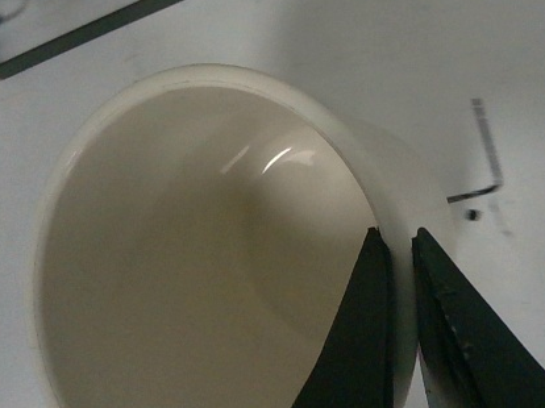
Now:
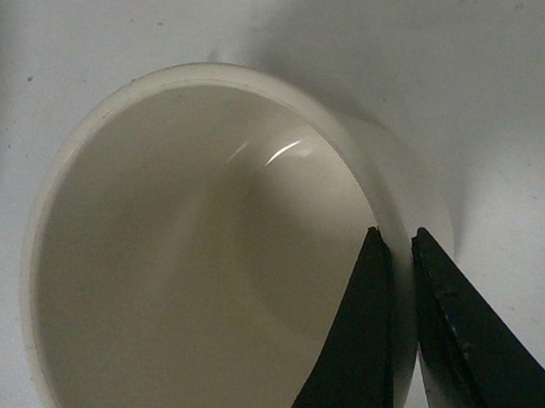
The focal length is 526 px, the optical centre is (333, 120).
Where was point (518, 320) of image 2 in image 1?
hidden
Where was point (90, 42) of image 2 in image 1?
[34, 169]
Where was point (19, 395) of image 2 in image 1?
out of view
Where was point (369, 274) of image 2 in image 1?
on the gripper
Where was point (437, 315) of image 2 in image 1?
on the gripper
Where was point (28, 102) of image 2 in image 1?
out of view
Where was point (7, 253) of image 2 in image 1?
out of view
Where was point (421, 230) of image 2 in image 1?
on the gripper
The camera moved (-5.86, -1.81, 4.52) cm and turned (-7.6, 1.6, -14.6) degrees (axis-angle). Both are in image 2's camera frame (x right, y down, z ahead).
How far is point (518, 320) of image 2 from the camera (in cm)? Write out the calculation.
Match in image 1: hidden, so can't triangulate
Depth by eye: about 17.4 cm
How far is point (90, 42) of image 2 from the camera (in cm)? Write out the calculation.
Match in image 1: (34, 169)
Lens distortion: small
Without the rotation = (34, 169) rotated by (7.6, -1.6, 14.6) degrees = (19, 19)
Parallax in x = 19 - 90 = -71 px
Pixels from centre = 19 - 333 = -314 px
Depth = (focal length * move right - pixels from centre * move ahead) / parallax = (526 * (-5.86) - (-314) * 4.52) / (-71) = (-3082.36 - (-1419.28)) / (-71) = -1663.08 / (-71) = 23.4 cm
